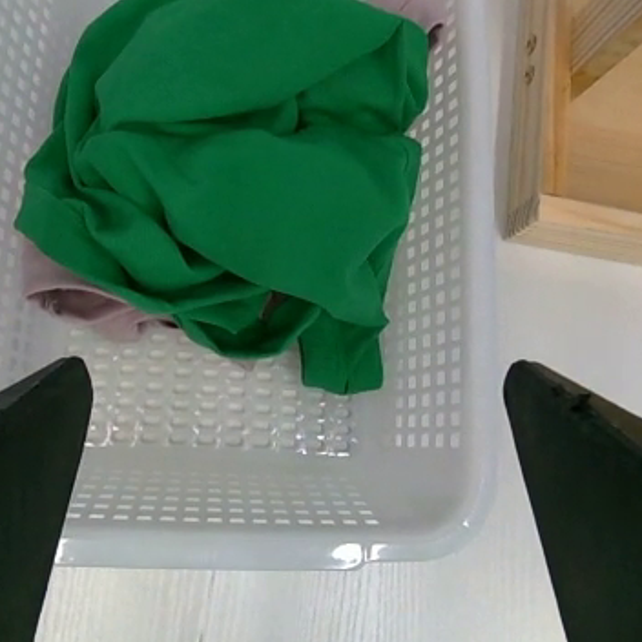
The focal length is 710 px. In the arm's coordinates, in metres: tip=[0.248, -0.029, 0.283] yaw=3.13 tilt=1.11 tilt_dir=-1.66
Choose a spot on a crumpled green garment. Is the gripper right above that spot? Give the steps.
Crumpled green garment: pixel (228, 150)
Spot straight below the gripper: (236, 427)
Error right in the image ~ -0.013 m
Error up in the image ~ 0.123 m
Image right, in the arm's axes = (cos(yaw), sin(yaw)) = (cos(3.13), sin(3.13)) = (-1.000, 0.012)
Image up, in the arm's axes = (-sin(yaw), cos(yaw)) = (-0.012, -1.000)
Move = error right * image right + error up * image up = -0.013 * (-1.000, 0.012) + 0.123 * (-0.012, -1.000) = (0.012, -0.123) m
Goal = tip + move = (0.248, -0.029) + (0.012, -0.123) = (0.260, -0.152) m
Distance to move = sqrt(0.012**2 + (-0.123)**2) = 0.124 m
Lined up (within 0.02 m)? 0.124 >= 0.02, so no
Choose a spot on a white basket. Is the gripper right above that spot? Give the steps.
White basket: pixel (456, 113)
Spot straight below the gripper: (236, 427)
Error right in the image ~ 0.106 m
Error up in the image ~ 0.160 m
Image right, in the arm's axes = (cos(yaw), sin(yaw)) = (cos(3.13), sin(3.13)) = (-1.000, 0.012)
Image up, in the arm's axes = (-sin(yaw), cos(yaw)) = (-0.012, -1.000)
Move = error right * image right + error up * image up = 0.106 * (-1.000, 0.012) + 0.160 * (-0.012, -1.000) = (-0.108, -0.159) m
Goal = tip + move = (0.248, -0.029) + (-0.108, -0.159) = (0.140, -0.188) m
Distance to move = sqrt((-0.108)**2 + (-0.159)**2) = 0.192 m
Lined up (within 0.02 m)? 0.192 >= 0.02, so no
